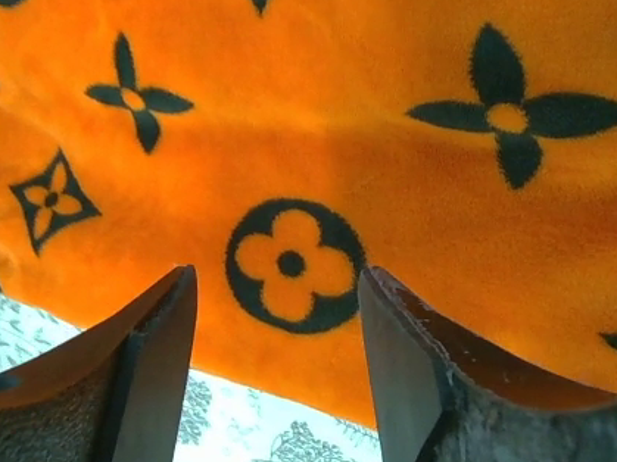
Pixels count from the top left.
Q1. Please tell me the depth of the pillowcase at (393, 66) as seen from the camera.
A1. 0.181 m

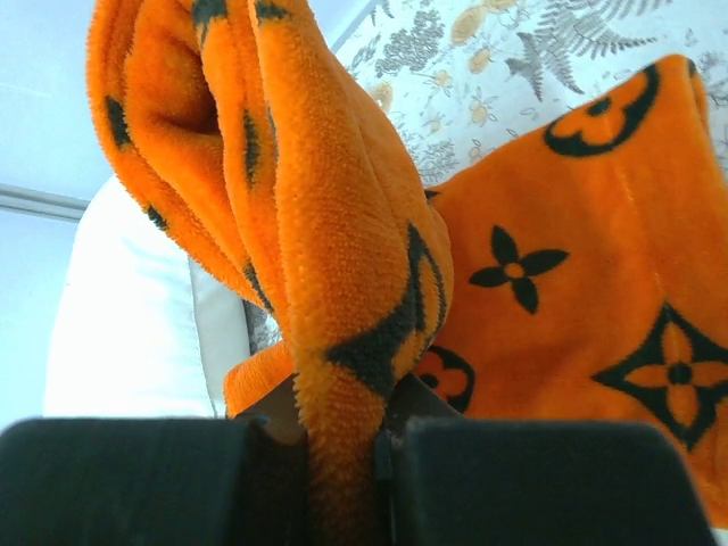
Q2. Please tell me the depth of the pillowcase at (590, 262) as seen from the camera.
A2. 0.217 m

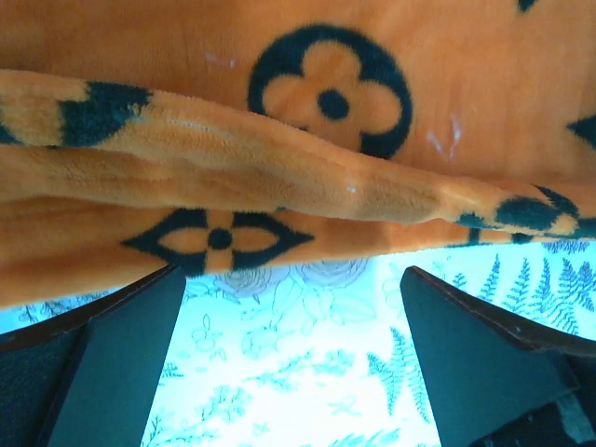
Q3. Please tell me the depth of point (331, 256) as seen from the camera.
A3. 0.161 m

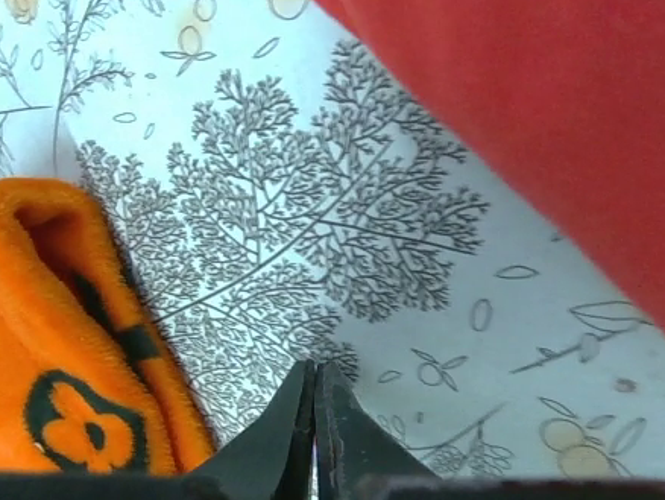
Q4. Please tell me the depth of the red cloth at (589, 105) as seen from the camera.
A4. 0.087 m

